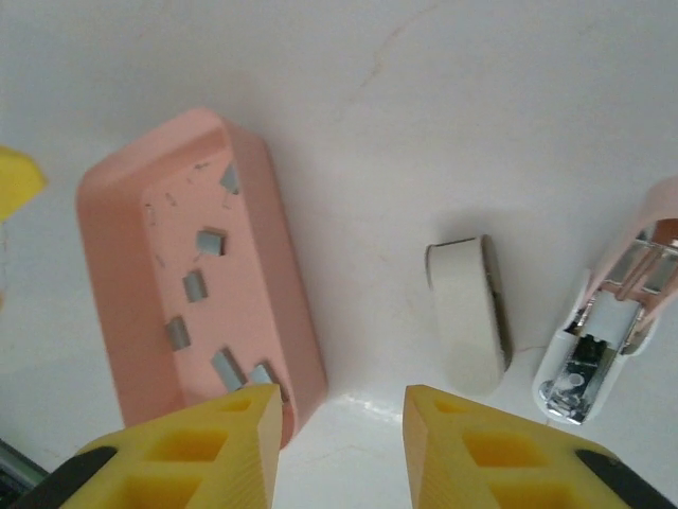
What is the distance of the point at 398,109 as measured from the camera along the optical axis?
210 millimetres

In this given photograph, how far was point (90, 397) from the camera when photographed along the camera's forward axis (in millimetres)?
339

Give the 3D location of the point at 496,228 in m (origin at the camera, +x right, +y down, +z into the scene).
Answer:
(0.074, -0.012, 0.193)

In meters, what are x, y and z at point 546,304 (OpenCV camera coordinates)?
(0.093, 0.022, 0.185)

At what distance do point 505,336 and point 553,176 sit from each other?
74mm

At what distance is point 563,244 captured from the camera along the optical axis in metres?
0.18

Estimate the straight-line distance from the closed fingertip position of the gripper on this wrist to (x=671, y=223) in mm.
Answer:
103

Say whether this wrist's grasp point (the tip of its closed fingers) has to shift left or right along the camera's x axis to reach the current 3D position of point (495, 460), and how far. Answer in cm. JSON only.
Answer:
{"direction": "right", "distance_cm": 2.6}

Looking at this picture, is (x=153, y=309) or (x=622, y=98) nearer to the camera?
(x=622, y=98)

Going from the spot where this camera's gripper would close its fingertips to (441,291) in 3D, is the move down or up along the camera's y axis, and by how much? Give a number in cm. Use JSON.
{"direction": "up", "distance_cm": 1.9}

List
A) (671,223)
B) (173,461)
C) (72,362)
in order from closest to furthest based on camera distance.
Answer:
(173,461) < (671,223) < (72,362)

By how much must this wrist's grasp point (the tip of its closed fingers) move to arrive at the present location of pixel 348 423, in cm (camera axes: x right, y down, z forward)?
(0.5, 6.1, 13.9)

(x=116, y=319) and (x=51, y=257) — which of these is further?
(x=51, y=257)

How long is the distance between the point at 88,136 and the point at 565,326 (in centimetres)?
34.8

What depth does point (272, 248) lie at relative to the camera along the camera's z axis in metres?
0.21

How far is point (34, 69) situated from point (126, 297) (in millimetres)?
233

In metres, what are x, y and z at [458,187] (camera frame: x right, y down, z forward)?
(0.058, -0.032, 0.199)

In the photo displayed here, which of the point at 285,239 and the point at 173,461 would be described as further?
the point at 285,239

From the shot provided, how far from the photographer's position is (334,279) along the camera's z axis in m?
0.23

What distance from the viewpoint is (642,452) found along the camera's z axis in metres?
0.17

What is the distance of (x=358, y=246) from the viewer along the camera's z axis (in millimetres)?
224

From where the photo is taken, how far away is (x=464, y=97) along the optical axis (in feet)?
0.64

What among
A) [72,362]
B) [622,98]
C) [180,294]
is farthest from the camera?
[72,362]

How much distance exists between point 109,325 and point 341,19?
8.91 inches

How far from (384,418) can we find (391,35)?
7.85 inches

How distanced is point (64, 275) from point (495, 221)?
1.122 feet

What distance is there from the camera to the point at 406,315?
21.4cm
